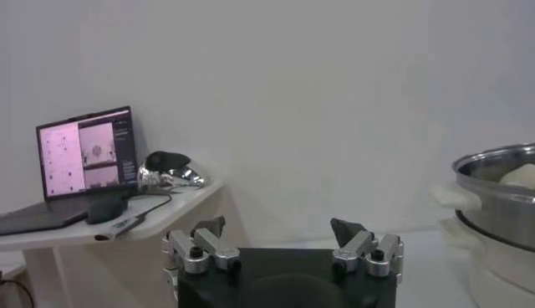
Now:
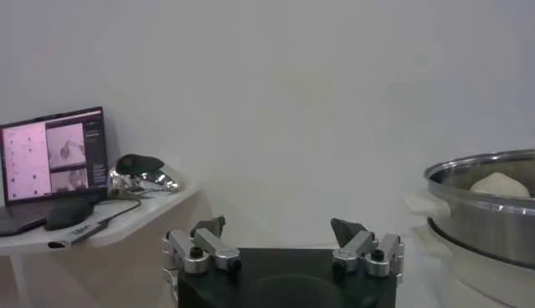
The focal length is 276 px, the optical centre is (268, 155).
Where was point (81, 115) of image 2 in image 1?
[111, 115]
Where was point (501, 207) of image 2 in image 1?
[533, 199]
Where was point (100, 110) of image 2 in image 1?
[128, 110]
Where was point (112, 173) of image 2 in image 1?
[141, 170]
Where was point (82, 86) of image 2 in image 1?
[110, 87]
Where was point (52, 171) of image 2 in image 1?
[85, 169]
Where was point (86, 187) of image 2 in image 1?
[117, 183]
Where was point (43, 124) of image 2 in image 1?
[75, 124]
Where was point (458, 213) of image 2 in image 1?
[490, 205]
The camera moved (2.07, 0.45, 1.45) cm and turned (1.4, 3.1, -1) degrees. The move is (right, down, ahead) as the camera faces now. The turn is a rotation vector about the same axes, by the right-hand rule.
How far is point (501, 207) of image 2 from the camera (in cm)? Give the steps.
Match in image 1: (533, 199)
Lens distortion: small
Corrected for the turn = (533, 199) rotated by (-1.4, -3.1, 1) degrees = (506, 208)
Parallax in x = 506 - 501 = 5 px, too small to triangulate
Depth by eye ~ 28.6 cm
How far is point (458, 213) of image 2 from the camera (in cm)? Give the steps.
Match in image 1: (490, 205)
Lens distortion: small
Corrected for the turn = (490, 205) rotated by (-1.4, -3.1, 1) degrees = (466, 213)
Parallax in x = 466 - 458 = 8 px, too small to triangulate
Depth by eye ~ 33.3 cm
